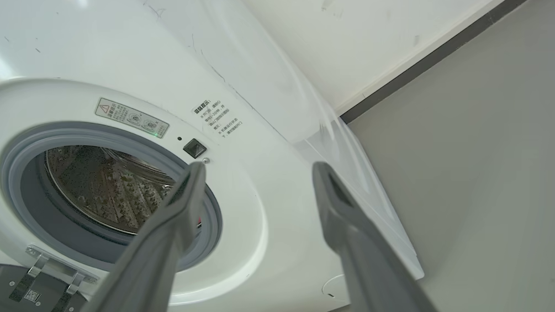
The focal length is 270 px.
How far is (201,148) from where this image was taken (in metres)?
0.335

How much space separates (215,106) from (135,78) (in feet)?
0.277

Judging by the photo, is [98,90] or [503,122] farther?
[503,122]

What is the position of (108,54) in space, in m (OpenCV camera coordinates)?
(-0.162, -0.098, 0.243)

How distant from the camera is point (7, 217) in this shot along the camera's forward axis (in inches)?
16.06

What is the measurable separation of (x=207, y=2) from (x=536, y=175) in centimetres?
64.9

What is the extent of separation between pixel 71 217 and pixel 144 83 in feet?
1.343

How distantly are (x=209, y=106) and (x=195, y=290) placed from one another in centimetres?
43.0

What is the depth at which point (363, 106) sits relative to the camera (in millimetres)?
970

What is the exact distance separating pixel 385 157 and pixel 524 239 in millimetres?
369

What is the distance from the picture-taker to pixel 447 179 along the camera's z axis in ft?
2.066

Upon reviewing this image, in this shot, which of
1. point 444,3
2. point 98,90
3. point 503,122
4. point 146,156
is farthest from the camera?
point 444,3

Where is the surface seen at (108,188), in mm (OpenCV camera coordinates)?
(-472, 89, 713)

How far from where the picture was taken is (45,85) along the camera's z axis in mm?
272

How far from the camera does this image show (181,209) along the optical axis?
0.083 metres

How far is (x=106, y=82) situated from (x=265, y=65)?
0.845 feet

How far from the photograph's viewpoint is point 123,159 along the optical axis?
0.798 m

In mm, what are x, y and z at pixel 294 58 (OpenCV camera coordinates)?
(50, -311, 861)

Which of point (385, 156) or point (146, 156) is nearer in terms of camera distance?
point (146, 156)

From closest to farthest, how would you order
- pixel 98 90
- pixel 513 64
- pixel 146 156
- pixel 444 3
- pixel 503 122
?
pixel 98 90 → pixel 146 156 → pixel 503 122 → pixel 513 64 → pixel 444 3

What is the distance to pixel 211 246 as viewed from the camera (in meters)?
0.452

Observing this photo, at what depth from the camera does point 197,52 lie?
0.834 ft

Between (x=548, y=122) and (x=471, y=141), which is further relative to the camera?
(x=471, y=141)
